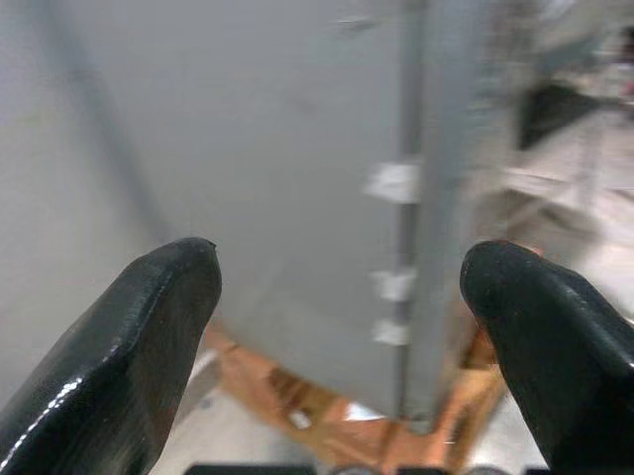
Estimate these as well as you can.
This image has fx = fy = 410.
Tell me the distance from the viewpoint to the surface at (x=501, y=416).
802 mm
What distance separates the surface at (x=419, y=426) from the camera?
594 mm
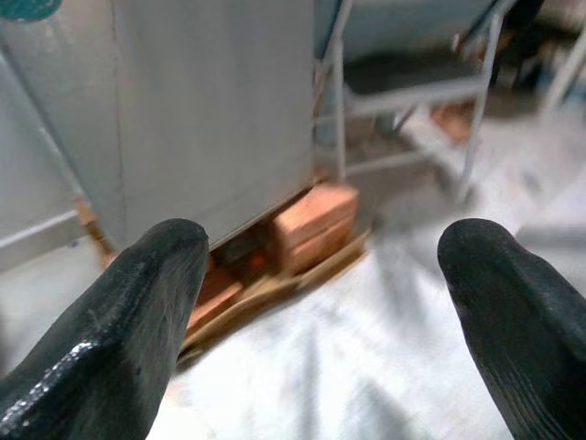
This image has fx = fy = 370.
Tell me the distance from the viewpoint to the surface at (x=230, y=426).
714 mm
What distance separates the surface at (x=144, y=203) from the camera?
569 mm
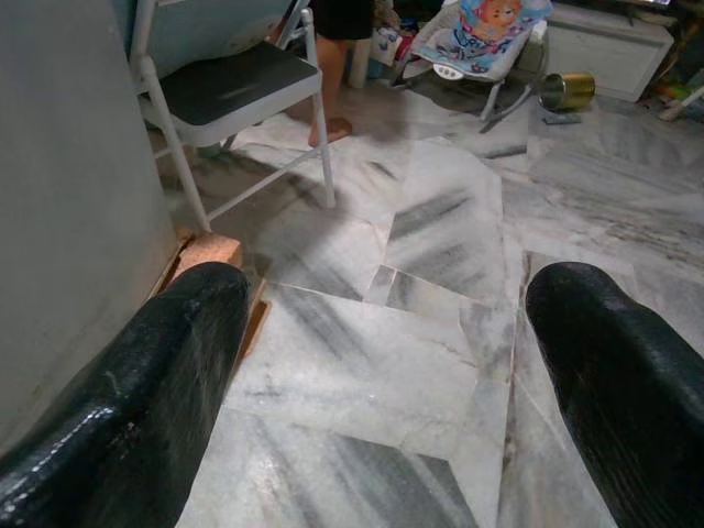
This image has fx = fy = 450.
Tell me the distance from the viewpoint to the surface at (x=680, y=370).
63 mm
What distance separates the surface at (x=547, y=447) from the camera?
854 mm
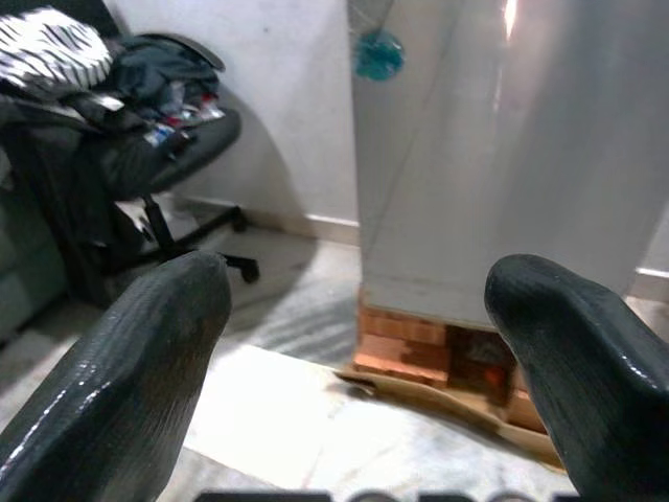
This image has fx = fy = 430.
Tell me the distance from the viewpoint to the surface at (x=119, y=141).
905 mm
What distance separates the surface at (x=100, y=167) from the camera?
872 mm
